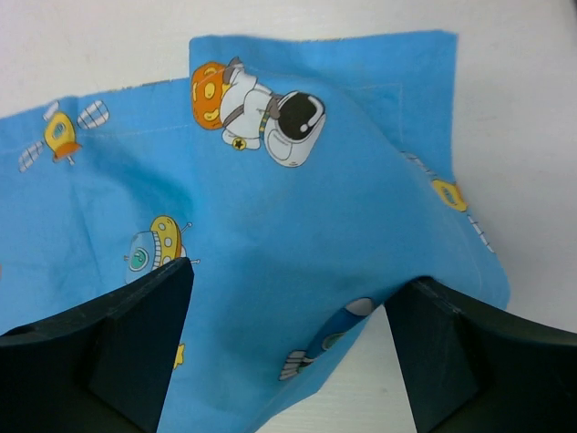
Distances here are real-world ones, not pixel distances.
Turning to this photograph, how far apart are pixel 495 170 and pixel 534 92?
45 mm

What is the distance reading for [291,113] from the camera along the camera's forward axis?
0.501 feet

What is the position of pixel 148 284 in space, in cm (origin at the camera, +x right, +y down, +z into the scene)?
(-4.3, 2.1, 11.0)

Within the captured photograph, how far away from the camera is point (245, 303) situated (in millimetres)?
142

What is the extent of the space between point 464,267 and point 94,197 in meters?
0.22

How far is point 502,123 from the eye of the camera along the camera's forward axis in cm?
19.6

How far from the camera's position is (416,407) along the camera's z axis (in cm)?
11.0

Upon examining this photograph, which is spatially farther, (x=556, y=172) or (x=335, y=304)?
(x=556, y=172)

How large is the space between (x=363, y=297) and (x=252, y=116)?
0.09m

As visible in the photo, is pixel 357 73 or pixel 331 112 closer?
pixel 331 112

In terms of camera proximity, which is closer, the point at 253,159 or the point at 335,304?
the point at 335,304

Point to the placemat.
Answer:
(270, 208)

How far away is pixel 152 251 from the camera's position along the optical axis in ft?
0.72

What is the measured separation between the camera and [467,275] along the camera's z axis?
130mm

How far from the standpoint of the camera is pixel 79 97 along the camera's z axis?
0.788 ft

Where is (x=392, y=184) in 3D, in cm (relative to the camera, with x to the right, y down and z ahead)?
(3.8, -1.2, 13.2)

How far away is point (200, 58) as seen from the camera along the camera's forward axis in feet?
0.65

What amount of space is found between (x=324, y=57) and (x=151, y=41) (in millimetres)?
112
